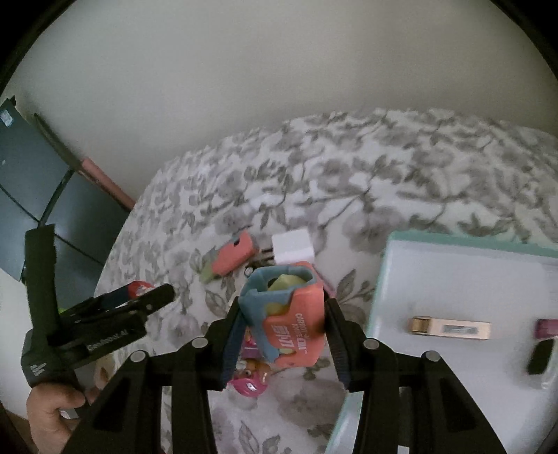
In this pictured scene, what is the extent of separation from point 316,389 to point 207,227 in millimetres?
286

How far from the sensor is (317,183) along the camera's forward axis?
293mm

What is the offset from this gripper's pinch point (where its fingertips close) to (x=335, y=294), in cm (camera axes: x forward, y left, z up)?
(8.5, -5.4, -1.3)

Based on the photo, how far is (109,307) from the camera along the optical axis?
178mm

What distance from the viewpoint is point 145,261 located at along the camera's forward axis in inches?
16.47

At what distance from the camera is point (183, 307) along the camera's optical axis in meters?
0.297

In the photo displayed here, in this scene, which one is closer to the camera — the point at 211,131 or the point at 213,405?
the point at 213,405

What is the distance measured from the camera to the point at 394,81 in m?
0.292

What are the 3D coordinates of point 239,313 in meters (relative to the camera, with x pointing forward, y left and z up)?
(0.100, 0.021, -0.033)

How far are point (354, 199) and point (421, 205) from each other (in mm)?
81

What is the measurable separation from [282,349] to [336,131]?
1.206 feet

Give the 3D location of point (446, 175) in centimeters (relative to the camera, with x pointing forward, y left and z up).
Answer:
(20.8, -21.3, 9.2)

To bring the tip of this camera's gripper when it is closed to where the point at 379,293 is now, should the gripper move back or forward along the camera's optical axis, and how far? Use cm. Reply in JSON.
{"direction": "forward", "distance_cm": 4.3}

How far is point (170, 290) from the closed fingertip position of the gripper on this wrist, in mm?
116

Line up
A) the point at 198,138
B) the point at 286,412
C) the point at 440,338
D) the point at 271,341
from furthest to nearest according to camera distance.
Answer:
the point at 198,138 → the point at 286,412 → the point at 440,338 → the point at 271,341

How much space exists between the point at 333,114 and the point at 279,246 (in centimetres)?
32.7

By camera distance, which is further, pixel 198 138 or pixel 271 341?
pixel 198 138

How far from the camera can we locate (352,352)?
7.1 cm

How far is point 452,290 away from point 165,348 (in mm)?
387

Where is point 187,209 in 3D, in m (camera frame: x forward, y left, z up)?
(0.434, 0.210, 0.081)

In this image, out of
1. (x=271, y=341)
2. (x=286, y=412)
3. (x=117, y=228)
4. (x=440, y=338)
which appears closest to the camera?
(x=271, y=341)

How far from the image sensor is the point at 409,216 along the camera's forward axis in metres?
0.209

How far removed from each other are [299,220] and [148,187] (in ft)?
2.231

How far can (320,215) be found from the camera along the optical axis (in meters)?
0.260

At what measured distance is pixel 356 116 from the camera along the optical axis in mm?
342

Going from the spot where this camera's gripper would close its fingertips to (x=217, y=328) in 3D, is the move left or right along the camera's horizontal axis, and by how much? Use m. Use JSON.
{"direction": "left", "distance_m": 0.030}
